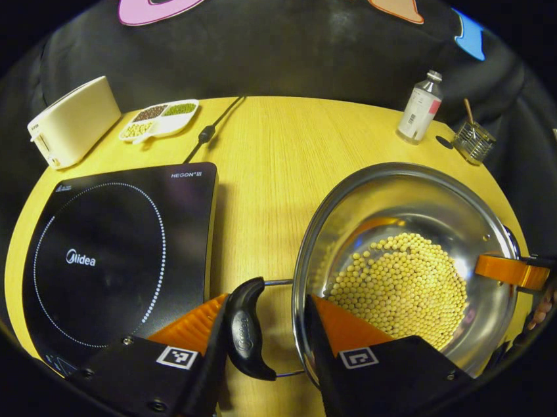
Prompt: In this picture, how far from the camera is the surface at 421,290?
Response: 16.9 centimeters.

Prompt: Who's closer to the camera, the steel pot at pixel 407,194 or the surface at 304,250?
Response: The surface at 304,250.

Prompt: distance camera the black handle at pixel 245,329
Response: 9.7 centimeters.

